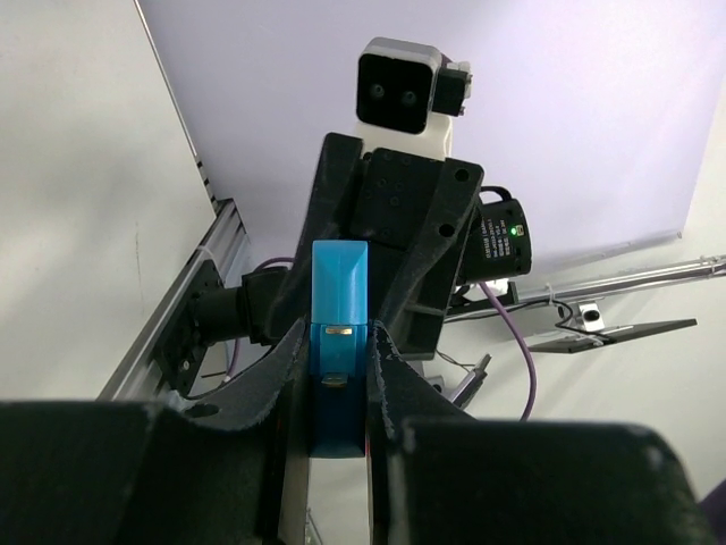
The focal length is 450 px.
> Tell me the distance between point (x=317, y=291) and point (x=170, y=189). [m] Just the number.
0.501
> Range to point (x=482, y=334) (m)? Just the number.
1.047
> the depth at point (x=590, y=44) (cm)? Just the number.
65.5
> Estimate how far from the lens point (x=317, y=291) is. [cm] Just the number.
12.4
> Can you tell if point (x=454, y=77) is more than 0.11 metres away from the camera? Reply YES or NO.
YES
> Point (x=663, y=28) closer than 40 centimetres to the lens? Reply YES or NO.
NO
